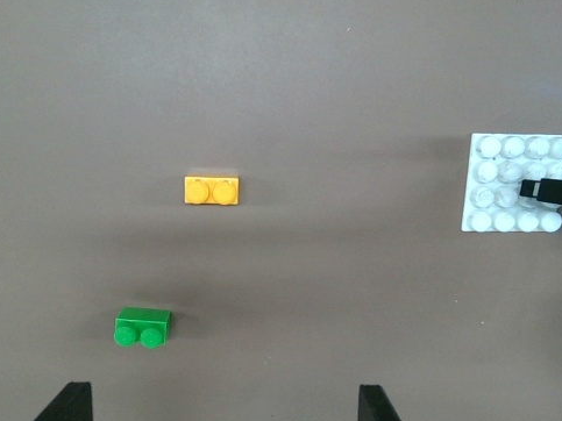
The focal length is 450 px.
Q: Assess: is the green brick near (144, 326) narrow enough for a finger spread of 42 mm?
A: No.
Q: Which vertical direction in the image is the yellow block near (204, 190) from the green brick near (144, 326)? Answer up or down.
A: up
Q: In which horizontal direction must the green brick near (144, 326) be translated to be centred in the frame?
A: right
